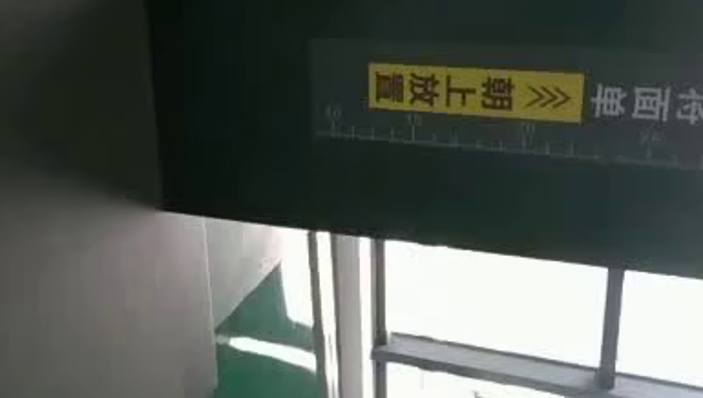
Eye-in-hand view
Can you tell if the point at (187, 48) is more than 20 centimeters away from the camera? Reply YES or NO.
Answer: YES
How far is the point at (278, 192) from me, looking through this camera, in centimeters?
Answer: The camera is 39.6 centimeters from the point at (278, 192).
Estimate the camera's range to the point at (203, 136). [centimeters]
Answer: Estimated at 39.6 centimeters.
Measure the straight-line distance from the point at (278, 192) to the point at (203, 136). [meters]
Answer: It's about 0.048 meters.
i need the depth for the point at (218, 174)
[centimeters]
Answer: Roughly 40.2 centimeters from the viewpoint.
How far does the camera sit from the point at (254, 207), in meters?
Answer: It's 0.403 meters away.
